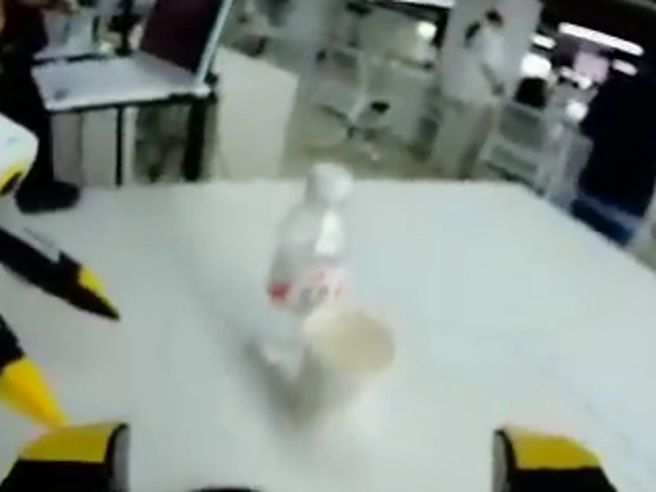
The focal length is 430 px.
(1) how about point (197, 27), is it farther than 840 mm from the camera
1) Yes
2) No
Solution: 2) No
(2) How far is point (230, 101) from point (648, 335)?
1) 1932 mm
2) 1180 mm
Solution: 1) 1932 mm
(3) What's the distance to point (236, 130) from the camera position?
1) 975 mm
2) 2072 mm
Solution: 2) 2072 mm
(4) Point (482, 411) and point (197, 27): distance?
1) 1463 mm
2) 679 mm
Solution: 2) 679 mm
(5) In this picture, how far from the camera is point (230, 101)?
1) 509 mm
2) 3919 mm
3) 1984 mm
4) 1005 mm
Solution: 3) 1984 mm
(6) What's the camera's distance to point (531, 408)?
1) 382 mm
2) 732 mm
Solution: 1) 382 mm
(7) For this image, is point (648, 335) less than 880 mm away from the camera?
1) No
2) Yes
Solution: 2) Yes
